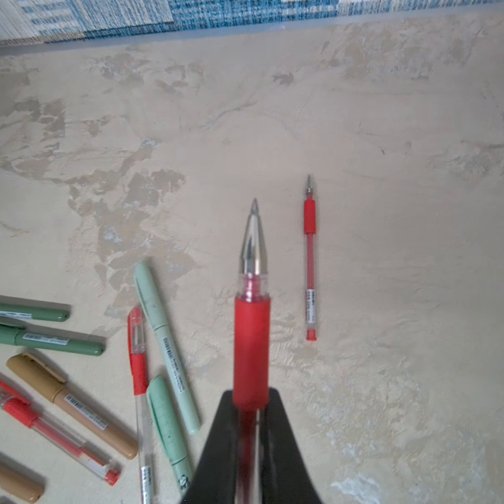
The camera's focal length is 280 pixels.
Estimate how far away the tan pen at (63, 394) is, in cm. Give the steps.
Actual size ≈ 13.4 cm
Opposite edges: (14, 356), (137, 452)
Apparent size = √((137 − 14)² + (452 − 356)²) = 156 px
Depth = focal length × actual size ÷ apparent size = 280 × 13.4 ÷ 156 = 24.1 cm
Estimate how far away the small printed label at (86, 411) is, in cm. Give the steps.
Actual size ≈ 4.2 cm
Opposite edges: (66, 395), (105, 427)
Apparent size = √((105 − 66)² + (427 − 395)²) = 50 px
Depth = focal length × actual size ÷ apparent size = 280 × 4.2 ÷ 50 = 23.5 cm
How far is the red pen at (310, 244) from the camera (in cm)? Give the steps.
Actual size ≈ 13.9 cm
Opposite edges: (309, 175), (312, 340)
Apparent size = √((312 − 309)² + (340 − 175)²) = 165 px
Depth = focal length × actual size ÷ apparent size = 280 × 13.9 ÷ 165 = 23.6 cm
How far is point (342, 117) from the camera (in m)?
0.288
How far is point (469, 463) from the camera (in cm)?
19.5
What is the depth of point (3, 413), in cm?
24.6
